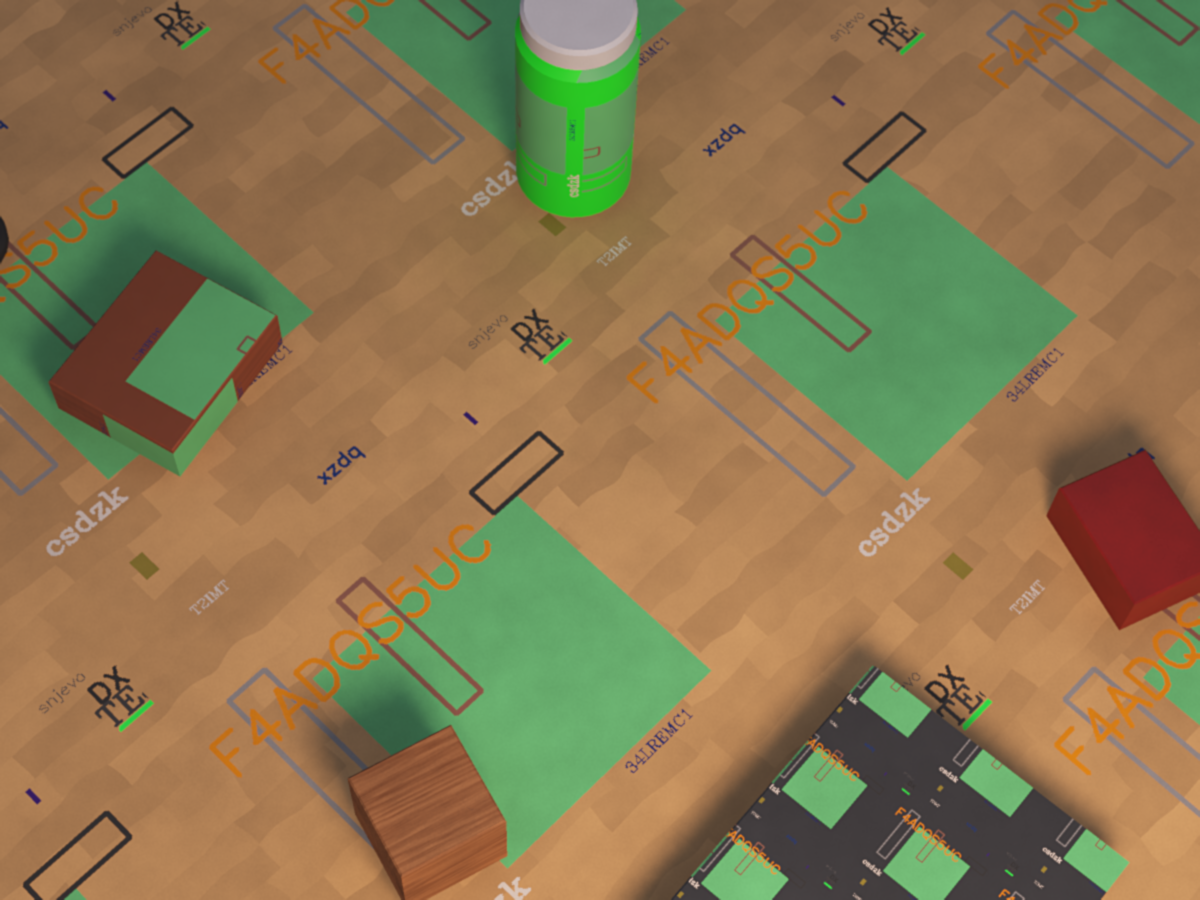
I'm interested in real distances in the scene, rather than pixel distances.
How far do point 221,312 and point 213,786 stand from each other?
0.808ft

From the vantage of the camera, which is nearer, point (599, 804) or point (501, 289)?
point (599, 804)

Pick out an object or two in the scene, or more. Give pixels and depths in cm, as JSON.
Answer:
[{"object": "cube", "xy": [429, 816], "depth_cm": 100.7}, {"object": "block", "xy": [1129, 538], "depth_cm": 110.4}]

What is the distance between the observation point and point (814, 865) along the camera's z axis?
40.34 inches

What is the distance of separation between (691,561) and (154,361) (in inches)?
11.41

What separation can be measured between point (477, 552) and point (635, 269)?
18.7 centimetres

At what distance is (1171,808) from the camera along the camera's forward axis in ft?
3.526

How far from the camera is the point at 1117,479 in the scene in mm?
1119

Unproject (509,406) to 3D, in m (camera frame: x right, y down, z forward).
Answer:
(-0.047, -0.023, 1.166)

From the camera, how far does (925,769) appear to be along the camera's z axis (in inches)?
41.24

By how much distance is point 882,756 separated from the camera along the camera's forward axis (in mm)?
1050

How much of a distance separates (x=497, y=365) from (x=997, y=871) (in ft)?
1.201

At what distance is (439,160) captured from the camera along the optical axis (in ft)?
4.055

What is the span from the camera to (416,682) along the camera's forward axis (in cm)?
109.4

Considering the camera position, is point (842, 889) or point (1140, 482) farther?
point (1140, 482)

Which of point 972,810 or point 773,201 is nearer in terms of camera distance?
point 972,810

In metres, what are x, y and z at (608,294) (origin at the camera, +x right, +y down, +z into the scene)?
(0.005, -0.083, 1.199)

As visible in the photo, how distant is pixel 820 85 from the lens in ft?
4.157
